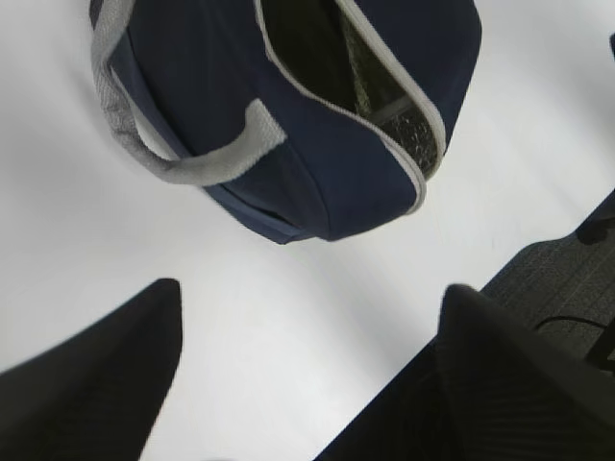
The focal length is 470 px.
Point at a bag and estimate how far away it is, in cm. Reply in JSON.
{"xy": [310, 110], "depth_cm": 19.7}
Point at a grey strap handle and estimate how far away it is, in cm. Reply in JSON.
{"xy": [225, 163], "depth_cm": 23.0}
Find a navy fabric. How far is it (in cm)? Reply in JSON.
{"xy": [432, 36], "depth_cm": 24.9}
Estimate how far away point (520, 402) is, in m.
0.081
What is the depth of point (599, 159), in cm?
43.6
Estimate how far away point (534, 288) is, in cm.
123.8
